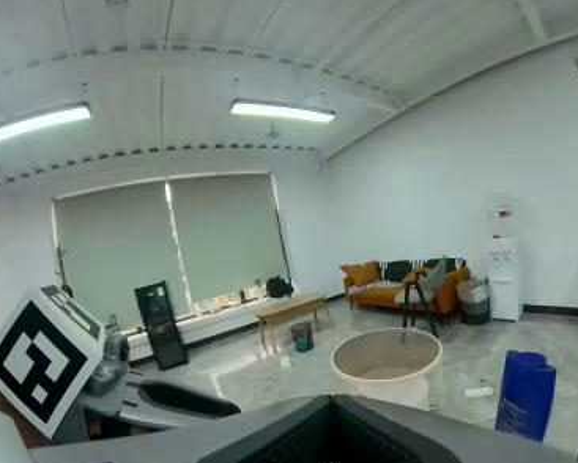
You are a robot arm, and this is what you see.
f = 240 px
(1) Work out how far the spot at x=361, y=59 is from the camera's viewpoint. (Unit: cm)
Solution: Roughly 213.2 centimetres.
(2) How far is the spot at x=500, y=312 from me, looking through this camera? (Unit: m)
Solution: About 1.690 metres from the camera.
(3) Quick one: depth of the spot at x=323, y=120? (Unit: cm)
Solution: The camera is 264.2 centimetres from the spot at x=323, y=120.
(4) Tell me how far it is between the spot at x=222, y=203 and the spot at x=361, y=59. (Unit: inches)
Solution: That's roughly 106.3 inches.
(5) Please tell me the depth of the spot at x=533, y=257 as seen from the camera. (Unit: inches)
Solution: Maybe 63.2 inches.
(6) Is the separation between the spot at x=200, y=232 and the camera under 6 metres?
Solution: yes
